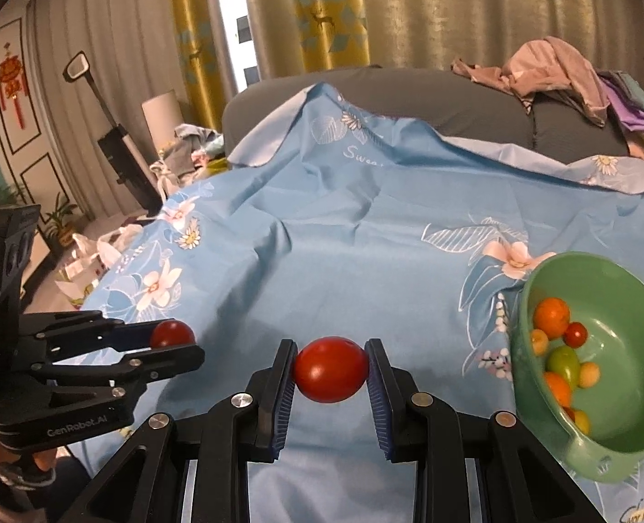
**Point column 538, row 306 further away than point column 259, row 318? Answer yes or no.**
no

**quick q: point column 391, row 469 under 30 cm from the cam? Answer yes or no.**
yes

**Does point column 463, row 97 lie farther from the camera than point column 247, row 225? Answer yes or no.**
yes

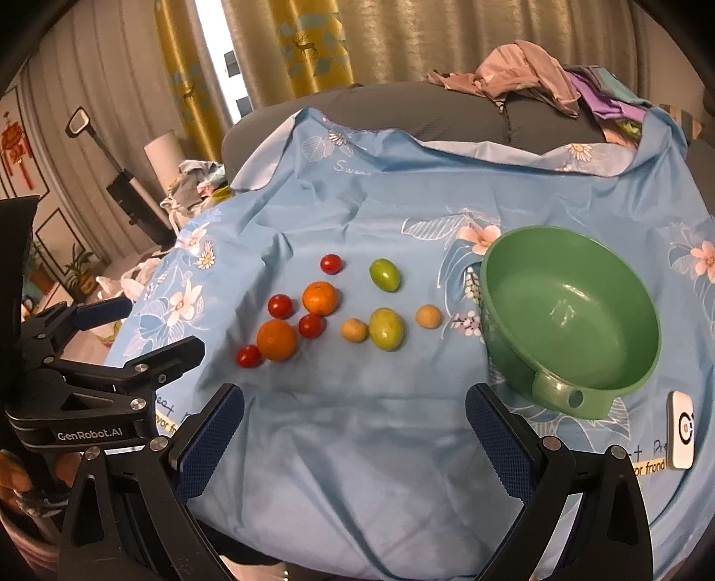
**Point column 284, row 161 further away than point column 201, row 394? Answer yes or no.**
yes

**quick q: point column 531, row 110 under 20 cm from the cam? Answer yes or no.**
no

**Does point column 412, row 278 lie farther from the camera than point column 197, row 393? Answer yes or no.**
yes

